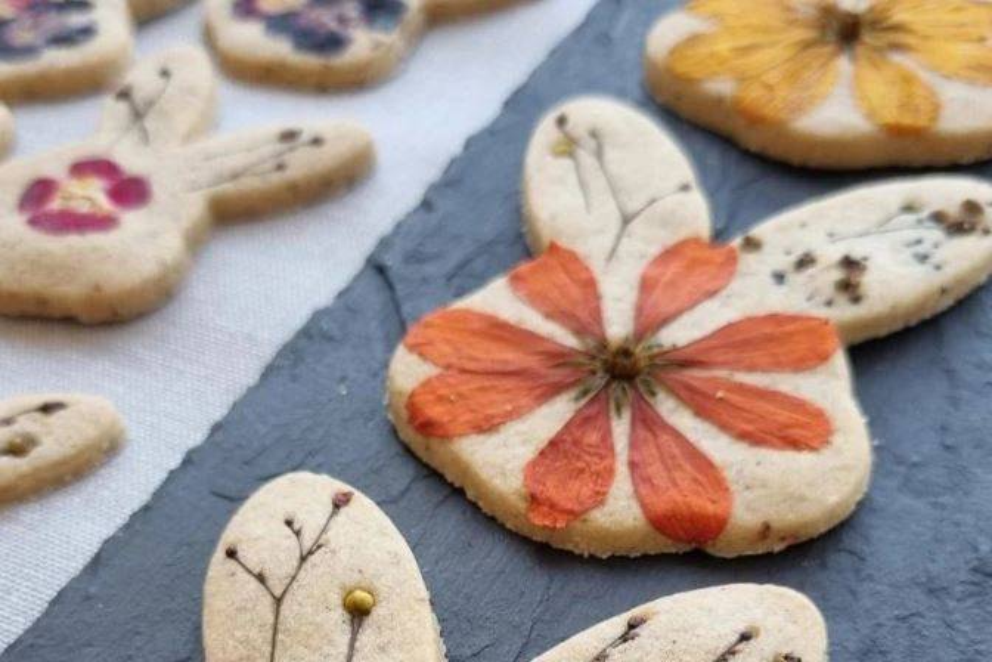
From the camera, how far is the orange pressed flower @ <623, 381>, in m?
0.210

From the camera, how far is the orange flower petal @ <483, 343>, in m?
0.213

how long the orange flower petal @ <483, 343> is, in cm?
1.7

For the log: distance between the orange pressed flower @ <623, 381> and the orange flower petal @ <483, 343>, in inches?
0.6

